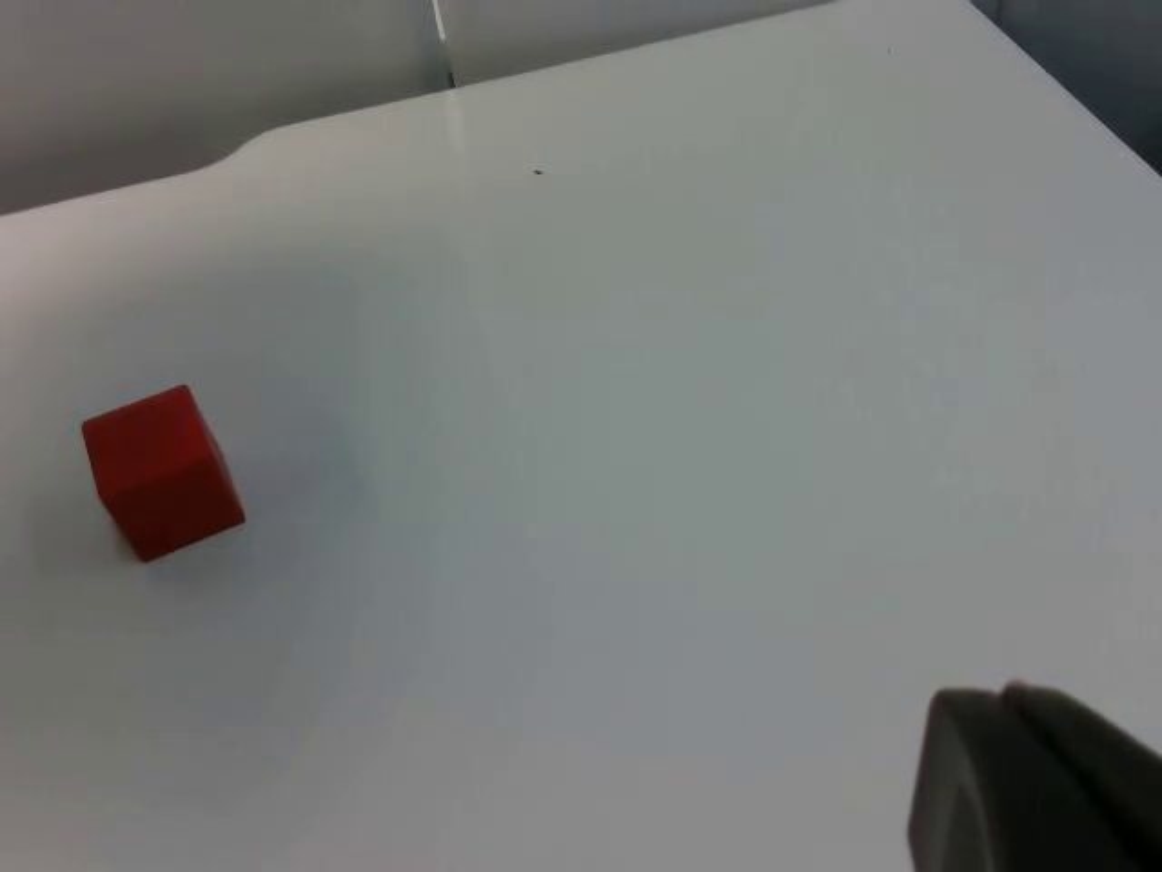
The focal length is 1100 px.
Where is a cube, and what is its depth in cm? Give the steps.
Position in the image: (164, 473)
Edges: (131, 404), (187, 544)
Size in the image = sqrt((187 - 131)^2 + (544 - 404)^2) = 151 px
Physical size: about 6.8 cm
Distance = focal length * physical size / size in the image = 1100 * 6.8 / 151 = 49.5 cm
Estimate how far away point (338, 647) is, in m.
0.47
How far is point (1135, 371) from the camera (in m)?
0.54
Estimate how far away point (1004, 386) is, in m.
0.54
